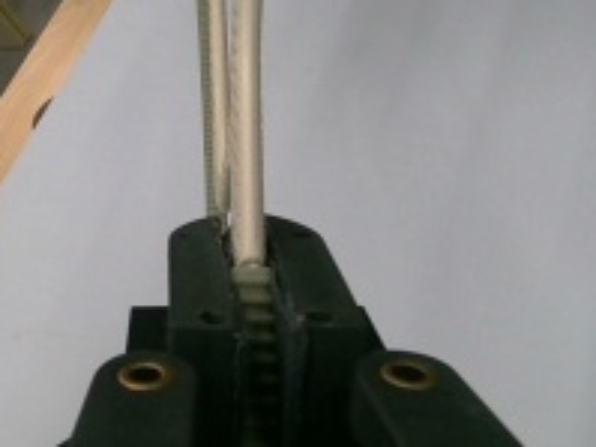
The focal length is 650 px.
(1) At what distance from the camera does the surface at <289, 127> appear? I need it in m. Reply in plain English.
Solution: About 0.424 metres from the camera.
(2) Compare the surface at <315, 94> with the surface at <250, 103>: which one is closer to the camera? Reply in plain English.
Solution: Closer: the surface at <250, 103>
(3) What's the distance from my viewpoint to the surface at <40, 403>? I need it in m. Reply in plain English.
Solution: The depth is 0.369 metres.
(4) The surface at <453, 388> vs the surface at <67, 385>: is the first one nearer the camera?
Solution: yep
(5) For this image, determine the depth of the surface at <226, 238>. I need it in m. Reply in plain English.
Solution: Roughly 0.120 metres from the viewpoint.
